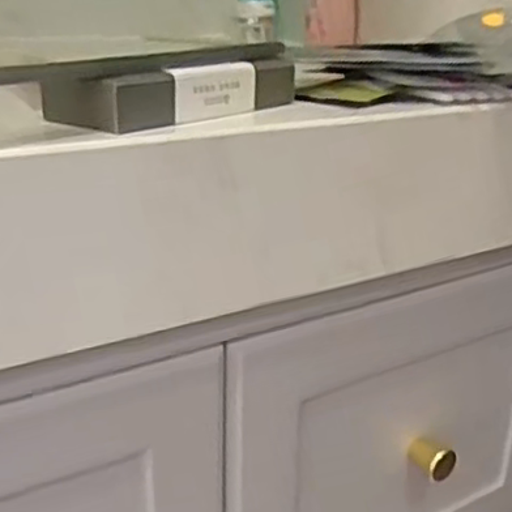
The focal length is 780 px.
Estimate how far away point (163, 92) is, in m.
0.352
